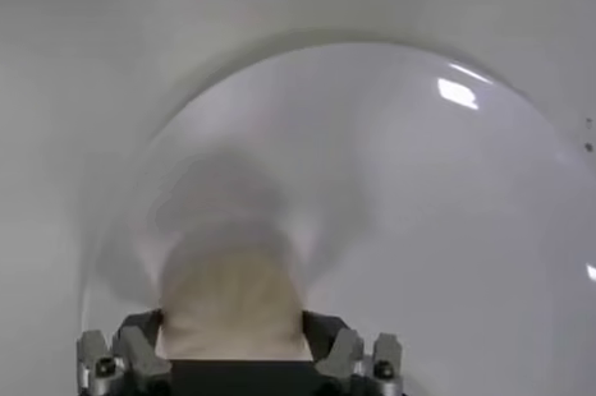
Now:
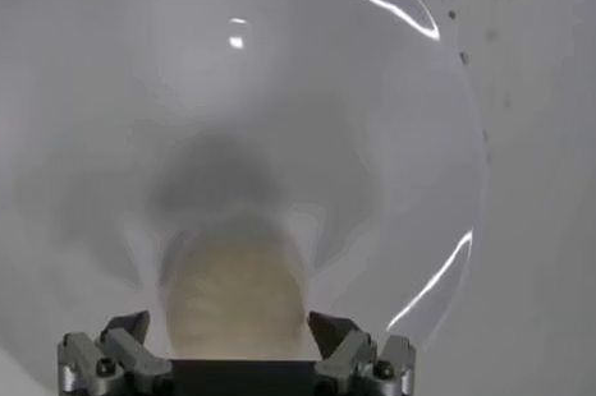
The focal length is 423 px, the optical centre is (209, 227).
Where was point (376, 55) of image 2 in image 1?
[513, 186]
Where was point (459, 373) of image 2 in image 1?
out of view
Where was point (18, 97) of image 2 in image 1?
[155, 243]
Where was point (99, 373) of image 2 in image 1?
on the gripper
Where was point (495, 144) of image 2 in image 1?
out of view
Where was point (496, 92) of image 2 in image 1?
out of view
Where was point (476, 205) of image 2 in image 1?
out of view
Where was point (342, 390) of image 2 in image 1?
on the gripper
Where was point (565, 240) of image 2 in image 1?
out of view
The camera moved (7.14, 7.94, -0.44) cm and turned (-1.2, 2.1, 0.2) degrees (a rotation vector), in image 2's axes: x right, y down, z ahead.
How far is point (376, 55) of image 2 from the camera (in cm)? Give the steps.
Match in image 1: (513, 186)
Lens distortion: small
Corrected for the turn = (513, 186) rotated by (1.2, -2.1, -0.2) degrees = (491, 177)
Disparity in y = 177 - 55 = 122 px
Pixels from centre = 177 - 227 = -50 px
Depth = (focal length * move down - pixels from centre * move ahead) / disparity = (423 * 7.94 - (-50) * (-0.44)) / 122 = (3358.62 - 22) / 122 = 3336.62 / 122 = 27.3 cm
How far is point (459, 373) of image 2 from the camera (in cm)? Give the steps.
Match in image 1: out of view, so can't triangulate
Depth by eye ~ 29.1 cm
